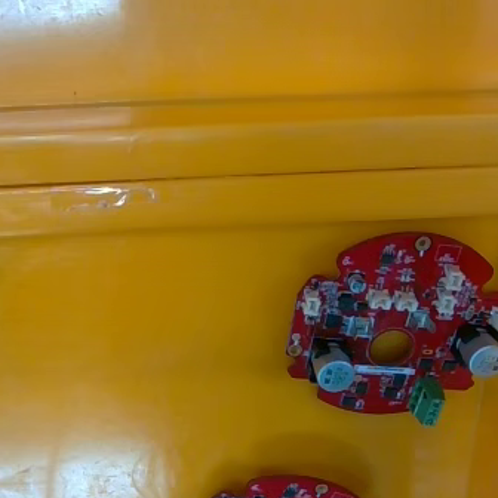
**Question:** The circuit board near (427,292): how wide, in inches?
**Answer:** 3.3in

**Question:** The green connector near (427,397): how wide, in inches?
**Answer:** 0.5in

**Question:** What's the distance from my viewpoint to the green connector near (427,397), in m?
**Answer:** 0.254m

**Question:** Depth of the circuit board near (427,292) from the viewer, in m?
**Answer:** 0.240m

